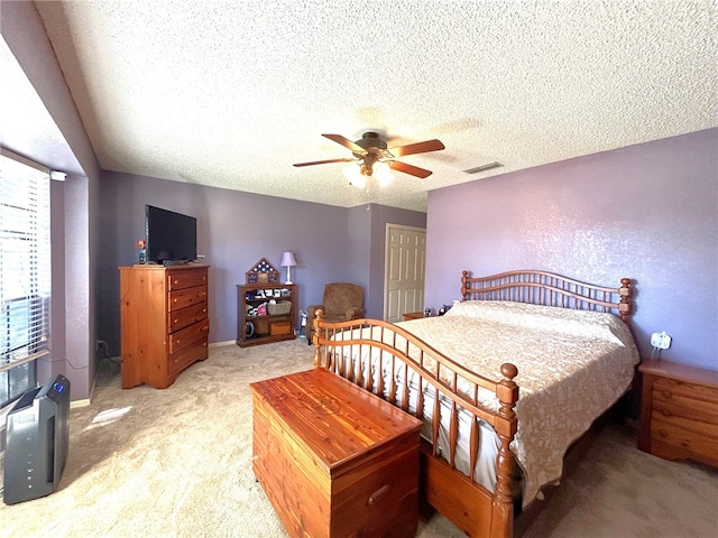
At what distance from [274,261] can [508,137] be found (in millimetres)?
3779

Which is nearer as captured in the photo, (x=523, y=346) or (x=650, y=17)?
(x=650, y=17)

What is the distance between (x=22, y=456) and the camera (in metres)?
1.56

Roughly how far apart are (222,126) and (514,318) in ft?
10.5

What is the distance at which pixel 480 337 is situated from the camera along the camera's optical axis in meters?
2.38

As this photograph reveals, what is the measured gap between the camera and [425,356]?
1.87 metres

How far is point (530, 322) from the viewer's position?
279cm

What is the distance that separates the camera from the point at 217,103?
194 cm

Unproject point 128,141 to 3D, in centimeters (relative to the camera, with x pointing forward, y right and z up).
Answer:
(259, -210, 116)

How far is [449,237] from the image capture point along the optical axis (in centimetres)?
404

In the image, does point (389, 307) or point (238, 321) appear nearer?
point (238, 321)

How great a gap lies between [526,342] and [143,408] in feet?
11.0

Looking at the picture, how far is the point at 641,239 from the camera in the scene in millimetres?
2523

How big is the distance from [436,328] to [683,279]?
2.01 m

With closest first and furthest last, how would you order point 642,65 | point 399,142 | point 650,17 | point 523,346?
point 650,17
point 642,65
point 523,346
point 399,142

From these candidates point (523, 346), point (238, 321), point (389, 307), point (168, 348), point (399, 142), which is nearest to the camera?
point (523, 346)

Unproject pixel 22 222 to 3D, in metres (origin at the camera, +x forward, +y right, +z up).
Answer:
(2.15, -2.54, 0.35)

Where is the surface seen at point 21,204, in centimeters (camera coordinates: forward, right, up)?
(214, -254, 49)

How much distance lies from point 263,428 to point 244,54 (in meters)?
2.03

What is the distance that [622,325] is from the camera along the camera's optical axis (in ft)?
8.01

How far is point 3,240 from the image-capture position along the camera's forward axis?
197cm

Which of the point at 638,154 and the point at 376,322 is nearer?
the point at 376,322

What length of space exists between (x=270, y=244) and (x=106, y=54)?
339 cm
